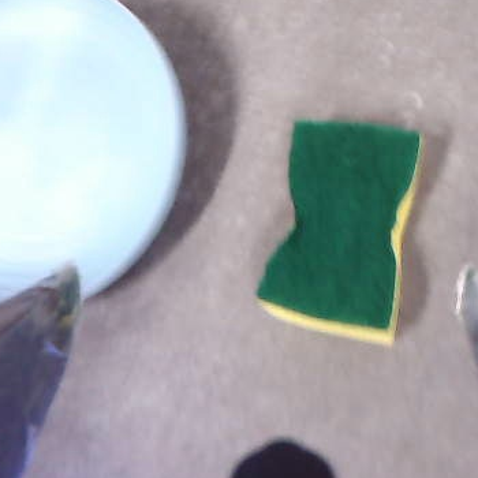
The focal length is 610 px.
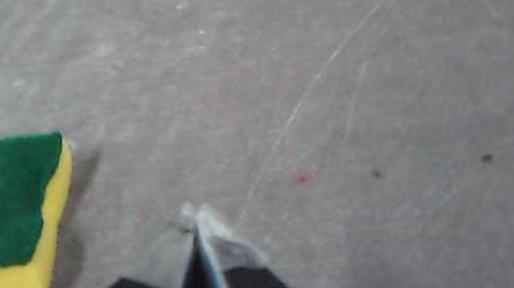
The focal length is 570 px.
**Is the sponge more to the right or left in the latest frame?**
left

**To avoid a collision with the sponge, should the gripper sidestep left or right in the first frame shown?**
left

